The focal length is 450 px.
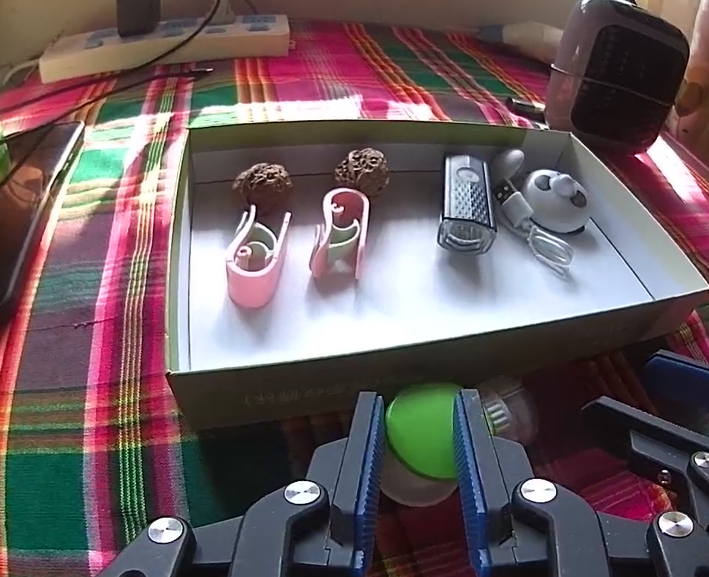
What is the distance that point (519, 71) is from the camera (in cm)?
46.1

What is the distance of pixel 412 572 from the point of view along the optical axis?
12.0cm

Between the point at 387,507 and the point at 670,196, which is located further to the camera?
the point at 670,196

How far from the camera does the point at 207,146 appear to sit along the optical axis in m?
0.22

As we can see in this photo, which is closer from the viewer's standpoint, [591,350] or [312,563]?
[312,563]

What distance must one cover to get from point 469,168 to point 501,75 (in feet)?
0.92

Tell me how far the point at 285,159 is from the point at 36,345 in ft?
0.52

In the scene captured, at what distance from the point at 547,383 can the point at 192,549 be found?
15.3cm

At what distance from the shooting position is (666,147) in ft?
1.29

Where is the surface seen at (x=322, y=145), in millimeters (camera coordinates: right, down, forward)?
(-19, -77, 235)

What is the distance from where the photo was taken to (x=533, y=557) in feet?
0.21

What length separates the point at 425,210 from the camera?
23.8 centimetres

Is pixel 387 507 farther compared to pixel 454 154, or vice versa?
pixel 454 154

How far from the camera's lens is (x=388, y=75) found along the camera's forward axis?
14.95 inches

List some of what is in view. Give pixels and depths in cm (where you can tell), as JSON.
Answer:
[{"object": "black lamp", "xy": [467, 206], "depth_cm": 20.6}, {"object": "black phone", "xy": [1, 225]}, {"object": "charger", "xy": [138, 1], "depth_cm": 32.2}, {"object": "green-and-white round capsule", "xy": [421, 437], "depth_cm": 12.2}, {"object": "shallow cardboard box", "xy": [418, 371], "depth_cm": 14.5}, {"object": "small heater", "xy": [619, 75], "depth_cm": 27.9}]

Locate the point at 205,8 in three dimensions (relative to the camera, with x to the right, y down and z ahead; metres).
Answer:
(-0.184, -0.320, 0.432)

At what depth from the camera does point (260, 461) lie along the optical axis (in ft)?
0.47

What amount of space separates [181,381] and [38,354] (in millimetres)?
92
